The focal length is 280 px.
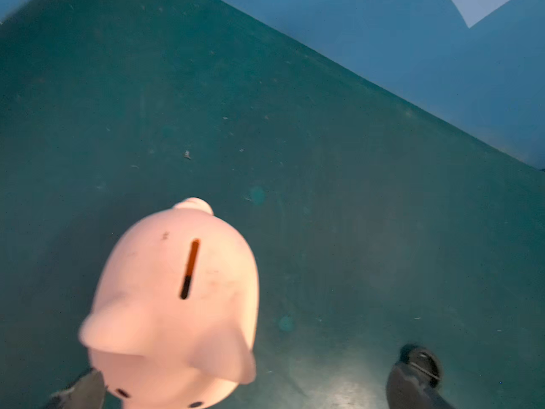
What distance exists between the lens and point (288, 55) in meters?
0.36

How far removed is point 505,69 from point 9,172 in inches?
20.46

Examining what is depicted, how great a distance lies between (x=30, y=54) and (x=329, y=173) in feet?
1.05

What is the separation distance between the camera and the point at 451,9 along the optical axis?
327mm

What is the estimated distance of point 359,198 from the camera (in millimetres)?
310

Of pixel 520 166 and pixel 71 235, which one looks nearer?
pixel 71 235

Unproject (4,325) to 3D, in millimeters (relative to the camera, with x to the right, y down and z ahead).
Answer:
(-187, 78, 180)

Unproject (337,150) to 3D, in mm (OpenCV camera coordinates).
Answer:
(70, -57, 325)

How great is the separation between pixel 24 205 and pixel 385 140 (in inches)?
14.54

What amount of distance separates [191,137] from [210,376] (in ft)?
0.67

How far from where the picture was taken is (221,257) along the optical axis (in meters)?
0.15

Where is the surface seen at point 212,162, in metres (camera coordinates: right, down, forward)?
(-0.060, -0.038, 0.272)

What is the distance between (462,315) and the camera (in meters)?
0.30

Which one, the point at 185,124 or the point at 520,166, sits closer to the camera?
the point at 185,124

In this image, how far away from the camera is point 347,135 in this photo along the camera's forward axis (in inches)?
13.26

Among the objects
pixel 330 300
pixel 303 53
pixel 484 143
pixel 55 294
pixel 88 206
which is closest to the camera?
pixel 55 294

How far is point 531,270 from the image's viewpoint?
0.35 m

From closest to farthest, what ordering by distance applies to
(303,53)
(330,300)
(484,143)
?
(330,300)
(303,53)
(484,143)

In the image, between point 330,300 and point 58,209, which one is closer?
point 58,209

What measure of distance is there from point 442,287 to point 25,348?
1.178ft

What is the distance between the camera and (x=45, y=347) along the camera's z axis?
183 mm

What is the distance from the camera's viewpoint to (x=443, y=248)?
0.32 meters

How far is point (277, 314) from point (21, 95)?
0.971 feet
